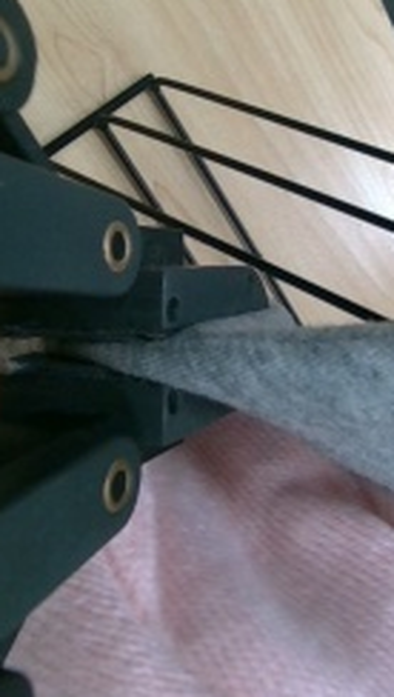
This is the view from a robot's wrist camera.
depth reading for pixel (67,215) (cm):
6.4
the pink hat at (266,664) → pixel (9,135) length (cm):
7.4
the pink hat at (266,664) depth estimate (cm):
8.7
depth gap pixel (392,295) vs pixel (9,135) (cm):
29.0
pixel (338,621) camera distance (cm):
9.8
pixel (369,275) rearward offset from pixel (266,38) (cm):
6.1
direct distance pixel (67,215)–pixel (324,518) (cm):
7.3
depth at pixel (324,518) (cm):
11.1
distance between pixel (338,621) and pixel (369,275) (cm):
27.0
